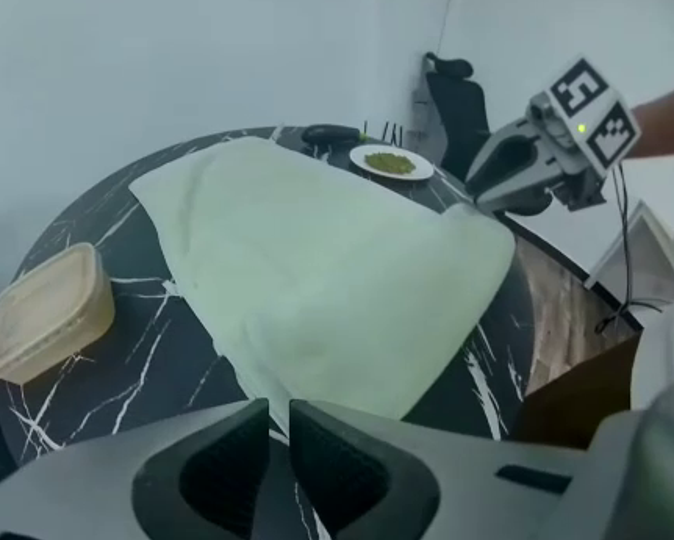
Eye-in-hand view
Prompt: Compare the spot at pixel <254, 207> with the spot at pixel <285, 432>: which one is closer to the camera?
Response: The spot at pixel <285, 432>.

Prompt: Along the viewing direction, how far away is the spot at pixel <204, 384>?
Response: 14.1 cm.

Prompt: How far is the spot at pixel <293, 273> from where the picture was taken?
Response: 22.2 cm.

